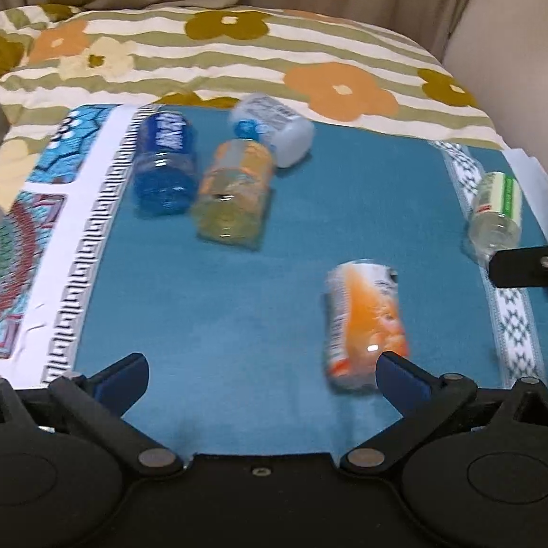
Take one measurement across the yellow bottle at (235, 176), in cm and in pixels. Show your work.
Physical size ~ 9.4 cm
Opposite edges: (222, 242), (243, 140)
Size in the image = sqrt((243 - 222)**2 + (242 - 140)**2) = 104 px
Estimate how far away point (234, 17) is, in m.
0.902
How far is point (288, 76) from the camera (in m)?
0.784
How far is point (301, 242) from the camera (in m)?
0.327
